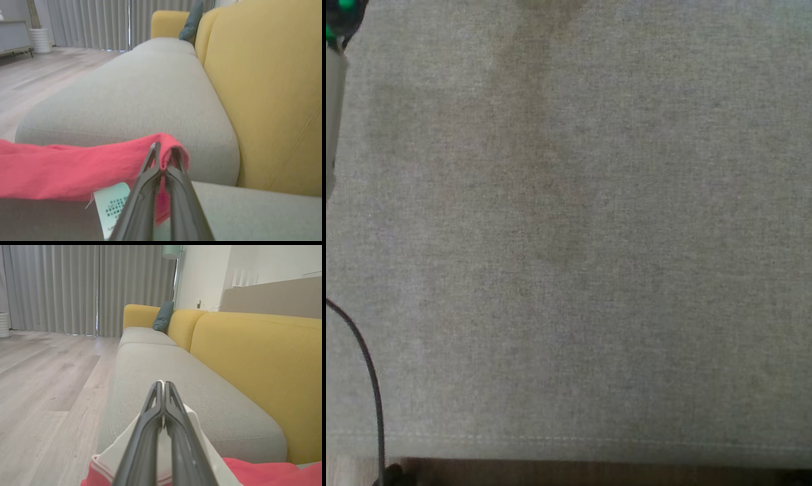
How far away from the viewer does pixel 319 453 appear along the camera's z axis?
0.449 m

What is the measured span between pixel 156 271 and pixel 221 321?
2.711 m

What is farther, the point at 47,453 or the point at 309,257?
the point at 309,257

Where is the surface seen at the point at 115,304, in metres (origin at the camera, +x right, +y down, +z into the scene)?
(-0.892, -1.196, 3.266)

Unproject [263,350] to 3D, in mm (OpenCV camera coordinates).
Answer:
(416, -59, 658)

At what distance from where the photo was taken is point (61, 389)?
3.962ft

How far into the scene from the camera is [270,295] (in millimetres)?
1025

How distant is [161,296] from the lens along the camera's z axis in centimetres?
337.2

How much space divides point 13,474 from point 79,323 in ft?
10.232

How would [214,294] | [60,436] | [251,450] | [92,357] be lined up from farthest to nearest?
[92,357]
[214,294]
[60,436]
[251,450]

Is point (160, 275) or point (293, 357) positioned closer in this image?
point (293, 357)

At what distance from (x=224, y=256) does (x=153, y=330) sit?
1.116 m

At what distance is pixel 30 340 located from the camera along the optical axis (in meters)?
2.464

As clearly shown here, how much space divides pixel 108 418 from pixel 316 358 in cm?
63.6

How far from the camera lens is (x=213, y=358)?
1035 mm

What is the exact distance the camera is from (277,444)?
1.509ft

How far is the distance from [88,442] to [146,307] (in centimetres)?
212.9

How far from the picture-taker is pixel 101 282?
10.161 ft

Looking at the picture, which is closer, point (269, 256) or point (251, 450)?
point (251, 450)

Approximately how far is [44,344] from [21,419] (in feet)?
5.899

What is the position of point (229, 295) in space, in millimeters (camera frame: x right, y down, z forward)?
(609, -627, 1471)

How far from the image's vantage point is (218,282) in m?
1.659

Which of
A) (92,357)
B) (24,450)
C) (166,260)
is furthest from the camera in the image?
(166,260)
